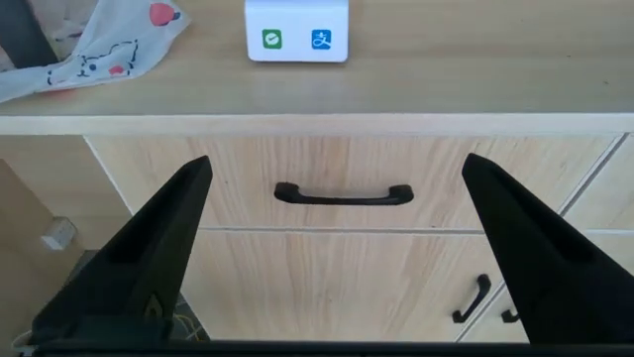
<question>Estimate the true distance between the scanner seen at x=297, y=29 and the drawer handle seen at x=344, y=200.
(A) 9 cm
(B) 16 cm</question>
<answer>B</answer>
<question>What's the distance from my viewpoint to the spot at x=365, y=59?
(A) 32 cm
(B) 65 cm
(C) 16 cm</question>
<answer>A</answer>
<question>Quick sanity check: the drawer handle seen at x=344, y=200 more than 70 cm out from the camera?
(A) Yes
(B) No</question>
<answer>B</answer>
